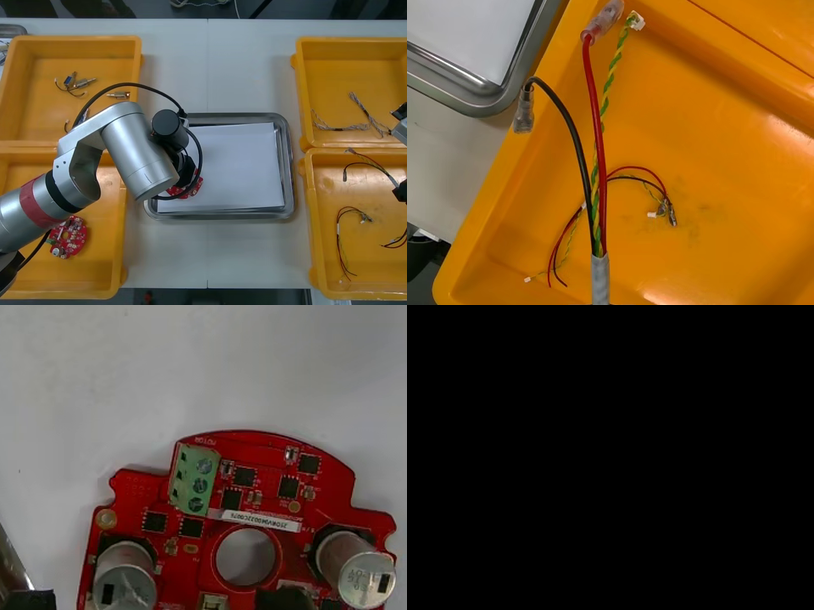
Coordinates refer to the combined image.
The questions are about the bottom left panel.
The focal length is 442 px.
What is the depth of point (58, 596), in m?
0.135
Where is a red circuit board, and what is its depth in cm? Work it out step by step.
Position in the image: (236, 590)
Endpoints: (86, 553), (383, 608)
Apparent span = sqrt((383 - 86)**2 + (608 - 553)**2) = 302 px
Physical span ~ 9.1 cm
Depth = focal length * physical span / apparent span = 442 * 9.1 / 302 = 13.3 cm
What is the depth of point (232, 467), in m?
0.126
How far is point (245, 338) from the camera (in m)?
0.121
